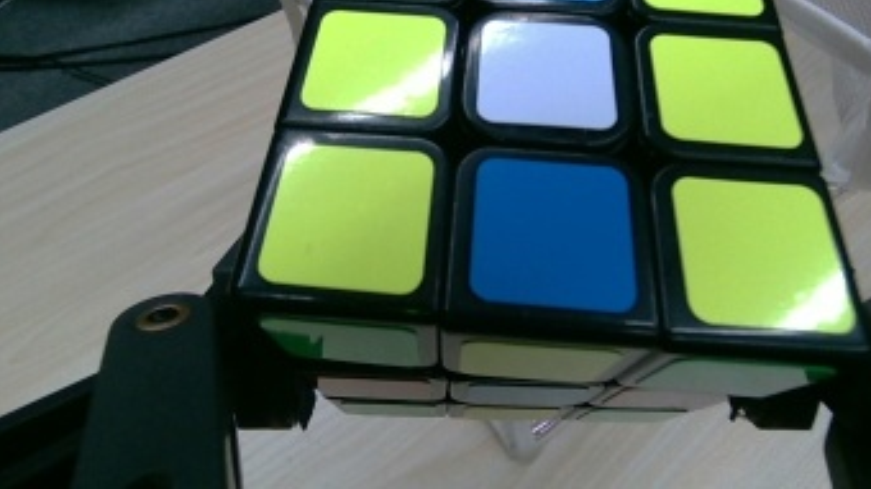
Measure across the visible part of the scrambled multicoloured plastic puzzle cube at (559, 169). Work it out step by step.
Physical span ~ 7.1 cm
Edges: (269, 158), (820, 180)
Span in pixels = sqrt((820 - 269)**2 + (180 - 158)**2) = 551 px
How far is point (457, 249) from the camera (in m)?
0.065
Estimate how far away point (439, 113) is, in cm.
7.5
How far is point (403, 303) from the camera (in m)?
0.062
